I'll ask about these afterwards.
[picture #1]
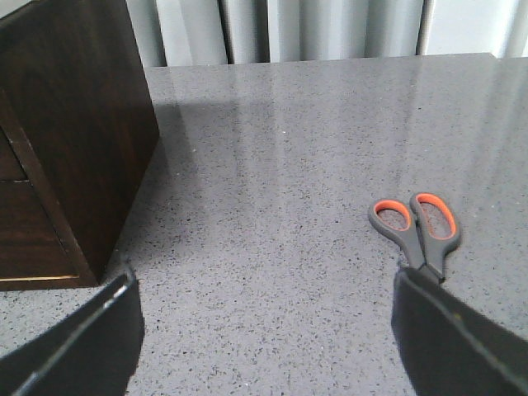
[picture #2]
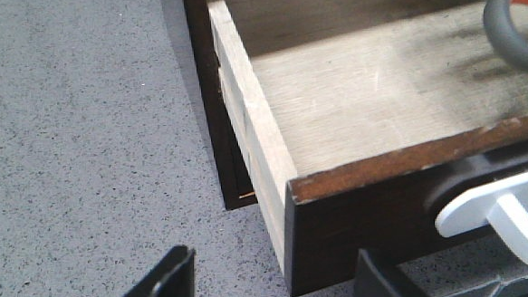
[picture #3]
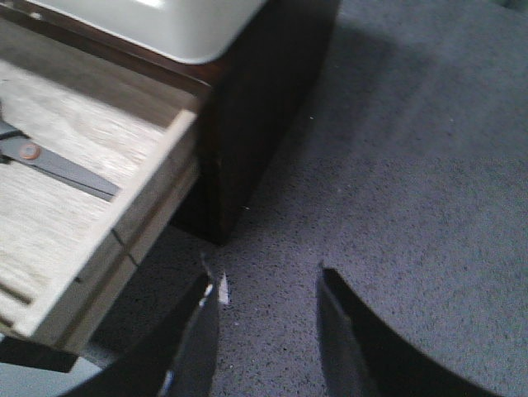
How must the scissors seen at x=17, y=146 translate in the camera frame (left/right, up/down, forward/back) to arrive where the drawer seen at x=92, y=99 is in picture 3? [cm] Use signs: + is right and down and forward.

+4, -4, +2

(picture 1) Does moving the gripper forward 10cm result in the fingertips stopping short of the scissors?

yes

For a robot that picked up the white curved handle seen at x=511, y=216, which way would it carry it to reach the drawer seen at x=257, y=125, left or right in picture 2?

left

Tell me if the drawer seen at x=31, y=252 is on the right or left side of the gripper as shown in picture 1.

left

